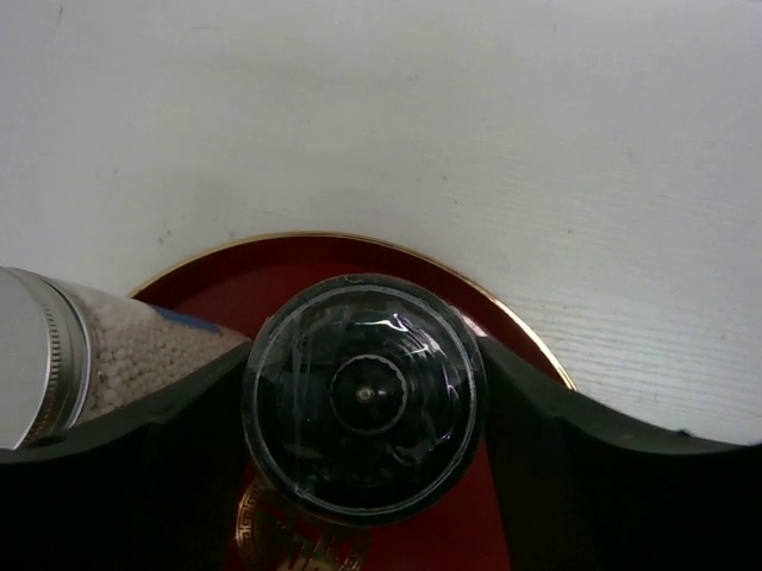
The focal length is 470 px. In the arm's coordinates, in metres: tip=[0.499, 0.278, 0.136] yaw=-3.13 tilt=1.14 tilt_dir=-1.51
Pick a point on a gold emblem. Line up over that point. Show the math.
Gold emblem: at (279, 538)
Spot straight below the gripper: (367, 350)
Error right in the image ≈ -0.059 m
Error up in the image ≈ -0.079 m
Image right, in the arm's axes = (cos(yaw), sin(yaw)) = (cos(-3.13), sin(-3.13)) = (-1.000, -0.012)
Image up, in the arm's axes = (-sin(yaw), cos(yaw)) = (0.012, -1.000)
Move = error right * image right + error up * image up = -0.059 * (-1.000, -0.012) + (-0.079) * (0.012, -1.000) = (0.058, 0.080) m
Goal = tip + move = (0.499, 0.278) + (0.058, 0.080) = (0.557, 0.358) m
Distance to move = sqrt(0.058^2 + 0.080^2) = 0.099 m
Lined up before moving (within 0.02 m)? 0.099 >= 0.02, so no
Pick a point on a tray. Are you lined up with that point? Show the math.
Tray: at (236, 284)
Spot straight below the gripper: (367, 350)
Error right in the image ≈ -0.087 m
Error up in the image ≈ 0.052 m
Image right, in the arm's axes = (cos(yaw), sin(yaw)) = (cos(-3.13), sin(-3.13)) = (-1.000, -0.012)
Image up, in the arm's axes = (-sin(yaw), cos(yaw)) = (0.012, -1.000)
Move = error right * image right + error up * image up = -0.087 * (-1.000, -0.012) + 0.052 * (0.012, -1.000) = (0.088, -0.051) m
Goal = tip + move = (0.499, 0.278) + (0.088, -0.051) = (0.587, 0.227) m
Distance to move = sqrt(0.088^2 + (-0.051)^2) = 0.102 m
Lined up (within 0.02 m)? 0.102 >= 0.02, so no
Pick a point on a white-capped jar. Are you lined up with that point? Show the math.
White-capped jar: at (86, 351)
Spot straight below the gripper: (367, 350)
Error right in the image ≈ -0.069 m
Error up in the image ≈ -0.003 m
Image right, in the arm's axes = (cos(yaw), sin(yaw)) = (cos(-3.13), sin(-3.13)) = (-1.000, -0.012)
Image up, in the arm's axes = (-sin(yaw), cos(yaw)) = (0.012, -1.000)
Move = error right * image right + error up * image up = -0.069 * (-1.000, -0.012) + (-0.003) * (0.012, -1.000) = (0.069, 0.004) m
Goal = tip + move = (0.499, 0.278) + (0.069, 0.004) = (0.568, 0.282) m
Distance to move = sqrt(0.069^2 + 0.004^2) = 0.069 m
Lined up (within 0.02 m)? 0.069 >= 0.02, so no
